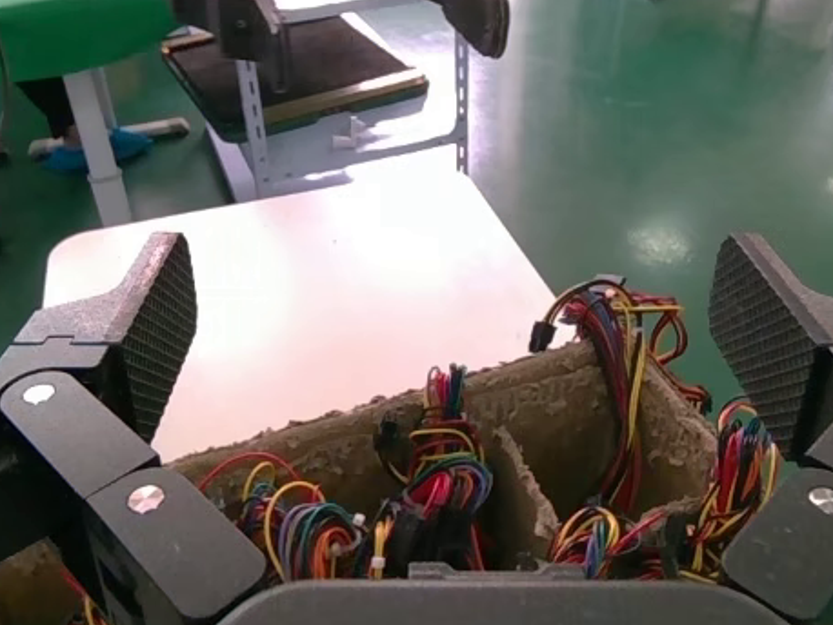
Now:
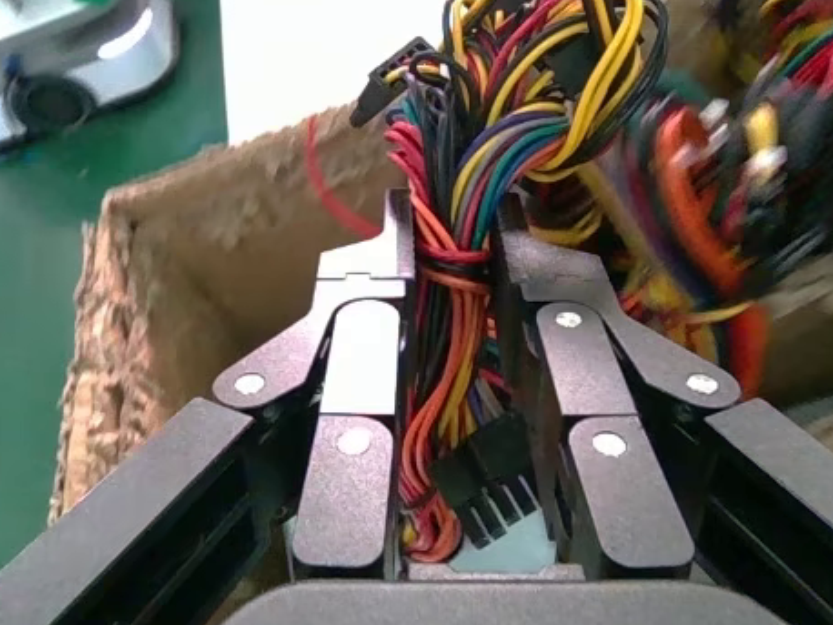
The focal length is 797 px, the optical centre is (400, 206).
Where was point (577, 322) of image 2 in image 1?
out of view
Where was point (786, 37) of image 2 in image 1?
[417, 459]
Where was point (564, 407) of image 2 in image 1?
out of view
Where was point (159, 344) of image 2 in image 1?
out of view
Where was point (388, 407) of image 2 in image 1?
out of view
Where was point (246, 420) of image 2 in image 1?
on the gripper
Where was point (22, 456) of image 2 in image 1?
out of view
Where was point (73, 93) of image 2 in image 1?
out of view
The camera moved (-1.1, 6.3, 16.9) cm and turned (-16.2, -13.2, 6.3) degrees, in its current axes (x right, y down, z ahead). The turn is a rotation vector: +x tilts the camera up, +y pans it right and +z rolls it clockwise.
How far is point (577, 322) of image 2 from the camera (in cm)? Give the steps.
In image 1: out of view, so can't triangulate
Depth ≈ 11.3 cm
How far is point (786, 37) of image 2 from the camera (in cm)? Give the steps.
In image 1: (417, 459)
Lens distortion: small
Corrected for the turn = (417, 459) rotated by (16.2, 13.2, -6.3) degrees = (616, 216)
Disparity in y = 216 - 37 = 179 px
Pixels from centre = 216 - 206 = 10 px
Depth = (focal length × move down - pixels from centre × move ahead) / disparity = (797 × 6.3 - 10 × 16.9) / 179 = (5021.1 - 169) / 179 = 4852.1 / 179 = 27.1 cm
